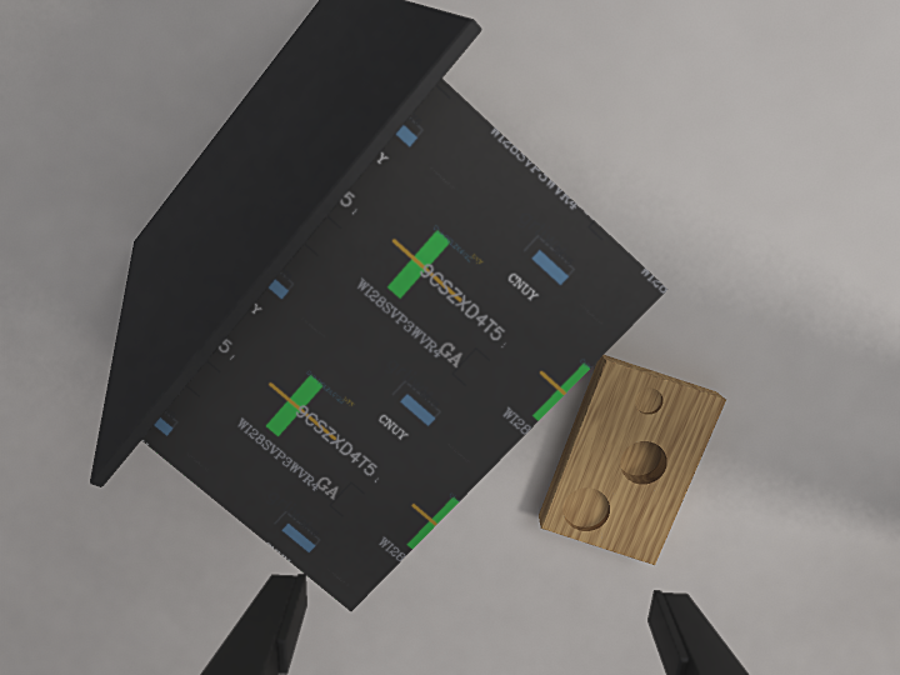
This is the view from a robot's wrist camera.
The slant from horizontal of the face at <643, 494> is 0 deg.
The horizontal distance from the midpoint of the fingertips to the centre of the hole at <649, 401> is 8 cm.
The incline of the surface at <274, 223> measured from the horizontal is 60 deg.
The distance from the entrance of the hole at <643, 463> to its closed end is 1 cm.
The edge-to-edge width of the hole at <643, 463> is 2 cm.
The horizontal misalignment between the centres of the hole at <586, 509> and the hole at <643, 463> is 4 cm.
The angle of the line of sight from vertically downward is 12 deg.
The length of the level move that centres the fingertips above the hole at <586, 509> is 9 cm.
